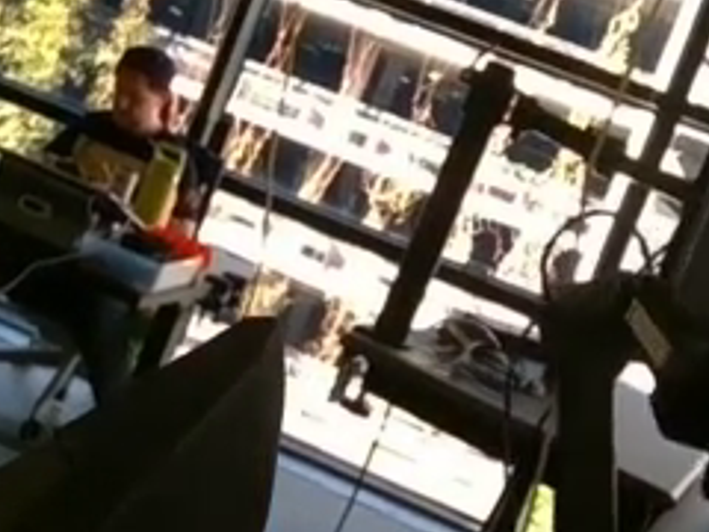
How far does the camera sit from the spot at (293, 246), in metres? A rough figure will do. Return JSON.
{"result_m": 3.5}

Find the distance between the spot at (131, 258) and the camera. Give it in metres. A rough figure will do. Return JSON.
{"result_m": 2.2}

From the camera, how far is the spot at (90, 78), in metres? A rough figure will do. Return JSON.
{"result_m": 3.6}

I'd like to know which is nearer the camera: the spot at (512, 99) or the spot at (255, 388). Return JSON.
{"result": "spot at (255, 388)"}

